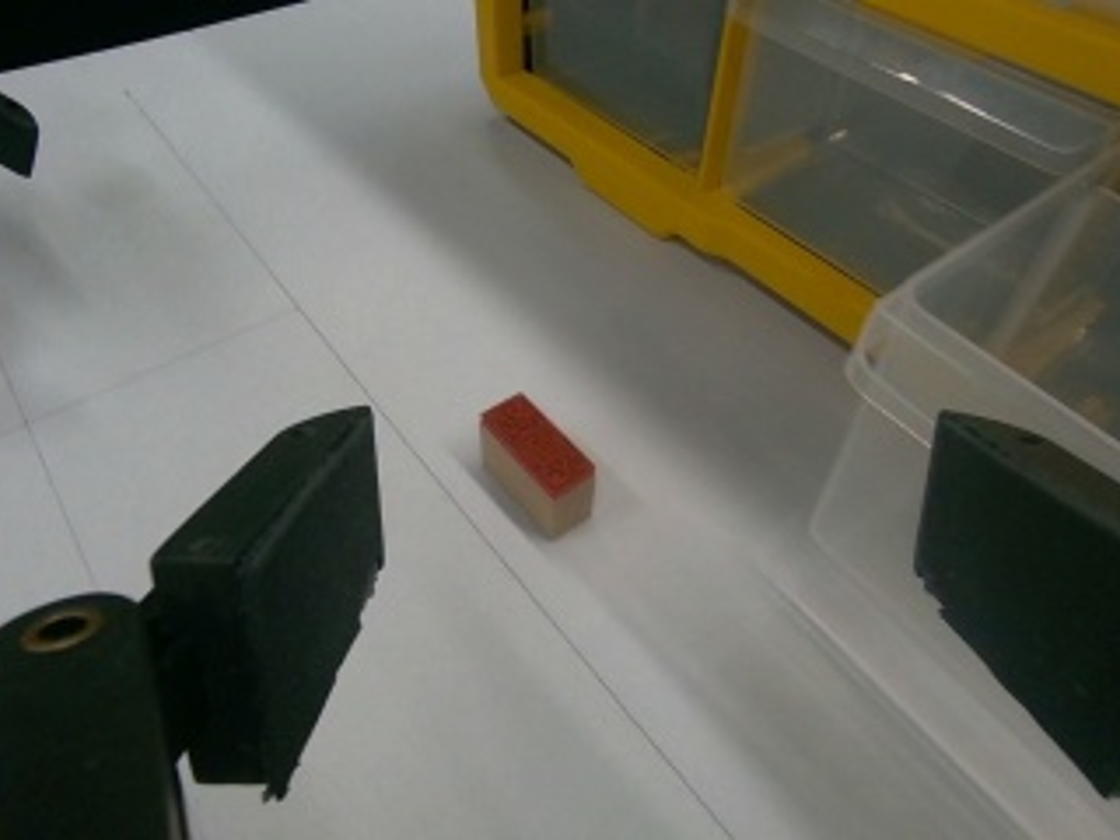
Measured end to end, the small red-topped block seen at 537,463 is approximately 40 millimeters.
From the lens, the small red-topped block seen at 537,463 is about 205 millimeters away.
